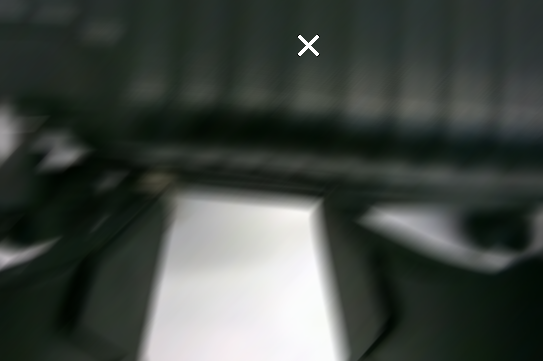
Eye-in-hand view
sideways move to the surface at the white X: right 3.1 cm
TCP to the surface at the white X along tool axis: 6.3 cm
